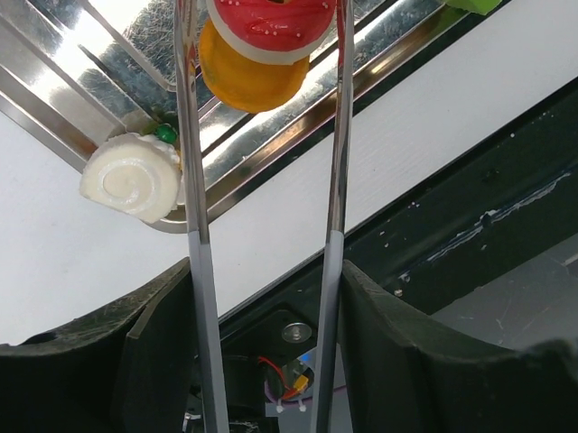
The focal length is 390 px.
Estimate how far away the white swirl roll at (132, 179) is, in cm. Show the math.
Actual size ≈ 5.3 cm
Edges: (120, 211), (151, 135)
Size in pixels = √((151 − 120)² + (211 − 135)²) = 82 px
Depth = focal length × actual size / size in pixels = 390 × 5.3 / 82 = 25.2 cm
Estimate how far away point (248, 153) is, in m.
0.283
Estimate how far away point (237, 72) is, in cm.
21.3
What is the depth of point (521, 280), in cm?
37.8
